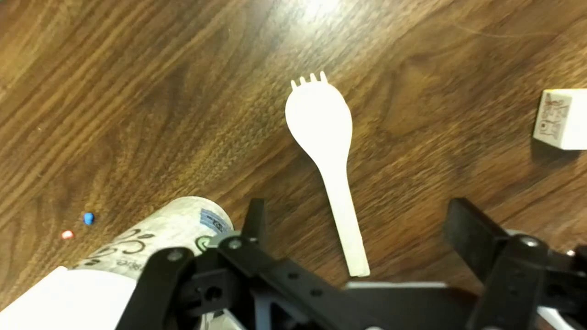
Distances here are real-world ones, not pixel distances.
For the log: distance between the spot at pixel (421, 248) and the spot at pixel (386, 252)? -> 26 mm
Tell me how far into the scene the spot at pixel (421, 248) sits, measured from the camera. -> 253 mm
Need the closer of the spot at pixel (253, 79) and the spot at pixel (386, 252) to the camera. -> the spot at pixel (253, 79)
